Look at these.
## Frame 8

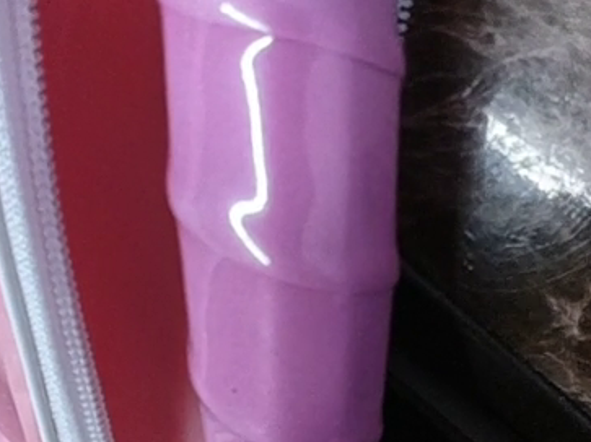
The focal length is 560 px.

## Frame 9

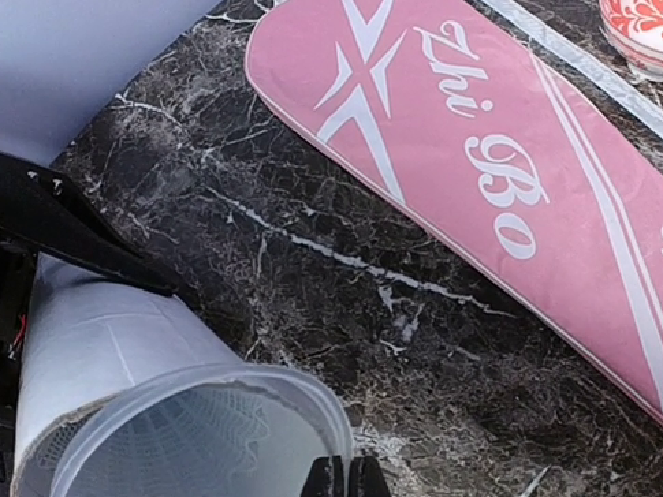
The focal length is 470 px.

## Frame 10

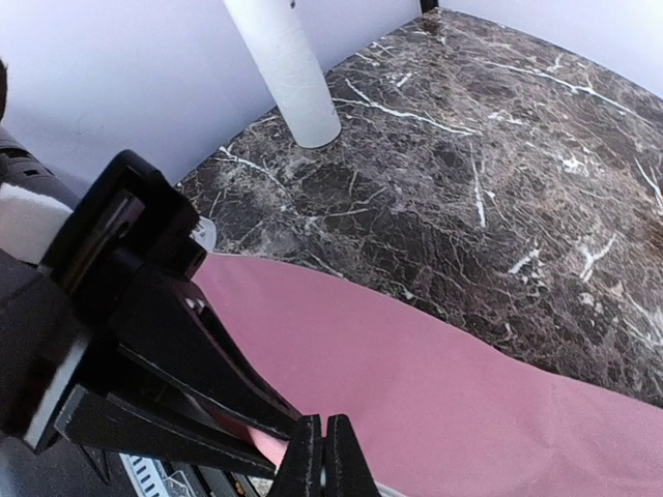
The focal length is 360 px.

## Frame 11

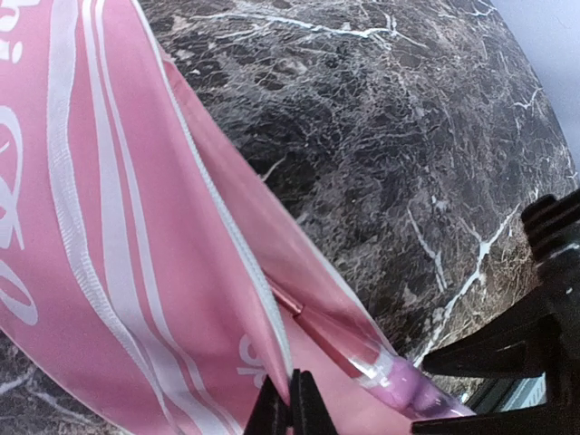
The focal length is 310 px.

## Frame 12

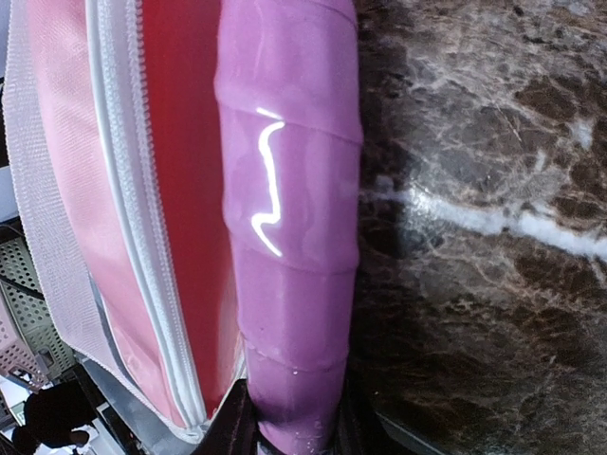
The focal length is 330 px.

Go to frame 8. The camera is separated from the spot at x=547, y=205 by 6.7 cm.
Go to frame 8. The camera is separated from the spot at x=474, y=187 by 7.2 cm.
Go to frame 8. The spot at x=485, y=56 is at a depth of 6.5 cm.
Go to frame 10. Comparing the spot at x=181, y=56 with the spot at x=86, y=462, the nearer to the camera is the spot at x=86, y=462.
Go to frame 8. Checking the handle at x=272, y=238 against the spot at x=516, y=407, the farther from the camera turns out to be the spot at x=516, y=407.
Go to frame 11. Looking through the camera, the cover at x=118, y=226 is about 14.6 cm away.
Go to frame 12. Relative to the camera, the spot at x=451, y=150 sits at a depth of 6.1 cm.
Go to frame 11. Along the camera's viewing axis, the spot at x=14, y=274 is 12.2 cm out.
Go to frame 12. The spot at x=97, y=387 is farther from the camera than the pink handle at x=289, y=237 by 43.6 cm.
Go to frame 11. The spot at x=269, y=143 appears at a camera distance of 18.1 cm.
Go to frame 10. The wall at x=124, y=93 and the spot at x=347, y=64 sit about 34.9 cm from each other.
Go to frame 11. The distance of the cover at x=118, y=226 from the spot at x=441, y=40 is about 35.9 cm.
